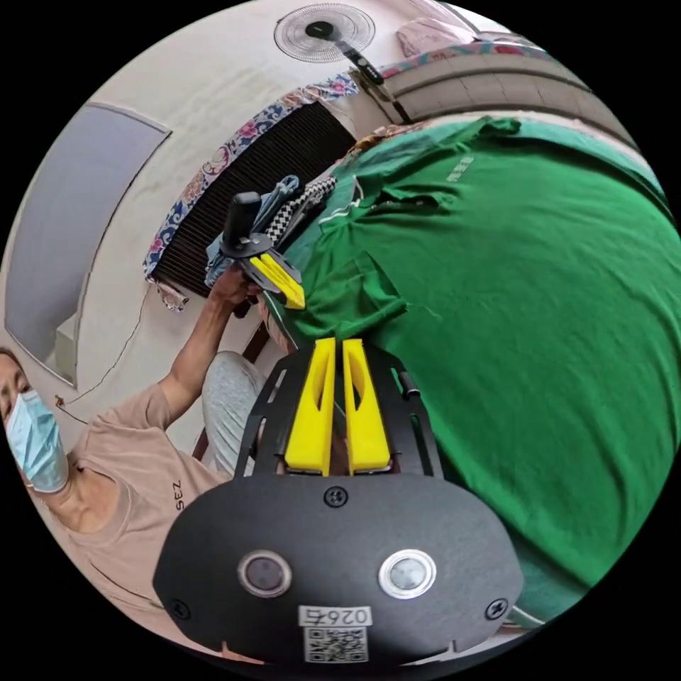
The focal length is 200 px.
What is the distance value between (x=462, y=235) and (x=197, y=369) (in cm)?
54.8

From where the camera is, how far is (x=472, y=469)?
4.96 inches

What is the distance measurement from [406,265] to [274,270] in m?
0.20

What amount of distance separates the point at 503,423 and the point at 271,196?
2.299 ft

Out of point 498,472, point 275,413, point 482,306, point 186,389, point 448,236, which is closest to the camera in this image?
point 275,413

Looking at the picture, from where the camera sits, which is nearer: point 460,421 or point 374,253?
point 460,421

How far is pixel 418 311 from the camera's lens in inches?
8.44

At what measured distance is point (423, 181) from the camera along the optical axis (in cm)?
28.6

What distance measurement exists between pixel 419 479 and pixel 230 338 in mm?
1471

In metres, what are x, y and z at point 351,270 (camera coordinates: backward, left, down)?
(-0.304, -0.014, -0.113)

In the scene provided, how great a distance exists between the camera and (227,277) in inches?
12.57

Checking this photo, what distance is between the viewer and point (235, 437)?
0.35 meters

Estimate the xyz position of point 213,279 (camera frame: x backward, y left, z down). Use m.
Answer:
(-0.530, 0.403, -0.195)

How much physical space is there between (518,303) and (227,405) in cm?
49.8

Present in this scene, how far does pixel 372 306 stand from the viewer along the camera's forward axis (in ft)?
0.81

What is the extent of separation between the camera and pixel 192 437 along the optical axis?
1244mm

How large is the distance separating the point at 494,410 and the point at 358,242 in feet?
1.05

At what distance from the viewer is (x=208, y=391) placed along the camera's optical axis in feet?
1.22

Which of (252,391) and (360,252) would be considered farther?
(252,391)

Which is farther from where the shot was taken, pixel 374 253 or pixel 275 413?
pixel 374 253

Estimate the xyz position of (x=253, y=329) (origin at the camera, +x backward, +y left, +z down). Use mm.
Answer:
(-1338, 635, -91)

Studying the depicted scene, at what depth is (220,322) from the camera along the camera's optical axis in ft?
1.24

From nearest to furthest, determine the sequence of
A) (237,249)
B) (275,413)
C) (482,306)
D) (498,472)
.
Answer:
(275,413) → (498,472) → (482,306) → (237,249)
